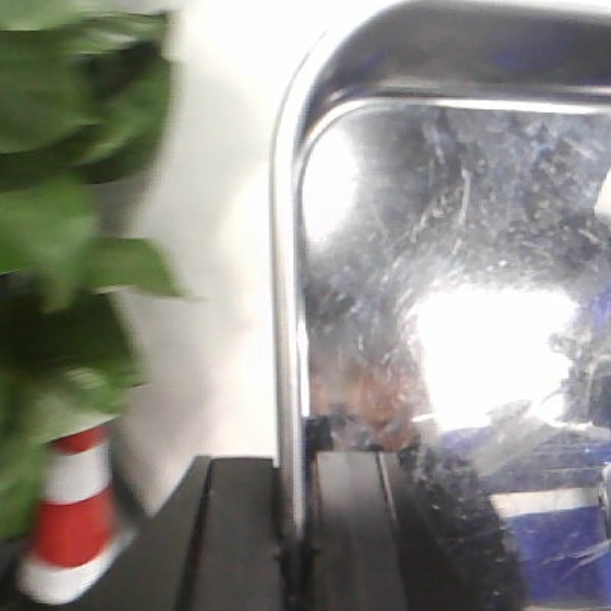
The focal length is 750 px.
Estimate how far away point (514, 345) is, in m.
0.154
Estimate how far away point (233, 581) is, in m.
0.083
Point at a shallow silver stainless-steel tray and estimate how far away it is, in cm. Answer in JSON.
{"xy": [435, 116], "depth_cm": 15.5}
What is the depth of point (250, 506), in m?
0.096
